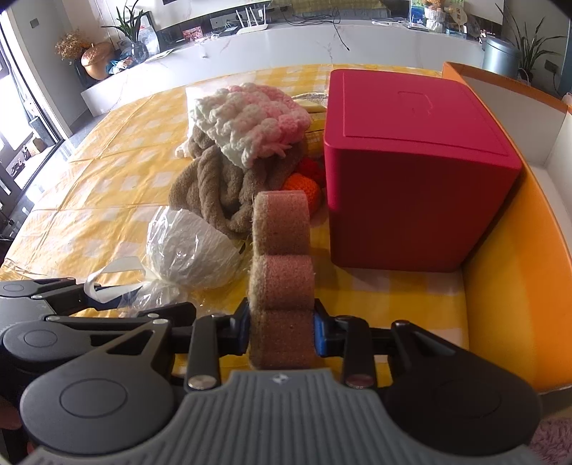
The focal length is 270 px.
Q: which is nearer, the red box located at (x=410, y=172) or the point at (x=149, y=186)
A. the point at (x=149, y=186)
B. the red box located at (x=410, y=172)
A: B
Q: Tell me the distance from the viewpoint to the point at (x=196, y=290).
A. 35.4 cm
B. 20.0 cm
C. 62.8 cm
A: B
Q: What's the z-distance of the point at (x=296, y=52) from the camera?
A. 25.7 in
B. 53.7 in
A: B
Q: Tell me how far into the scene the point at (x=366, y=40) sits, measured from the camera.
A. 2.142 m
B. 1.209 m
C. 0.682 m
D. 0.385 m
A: B
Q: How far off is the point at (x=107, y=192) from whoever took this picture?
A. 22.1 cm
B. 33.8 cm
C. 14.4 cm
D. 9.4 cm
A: B
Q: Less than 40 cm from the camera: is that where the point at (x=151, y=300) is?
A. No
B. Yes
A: B
